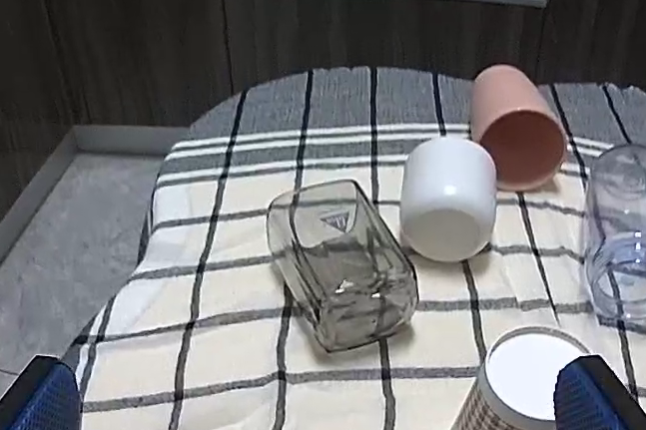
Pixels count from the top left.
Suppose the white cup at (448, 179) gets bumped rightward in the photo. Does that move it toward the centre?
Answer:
no
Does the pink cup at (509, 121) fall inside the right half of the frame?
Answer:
yes
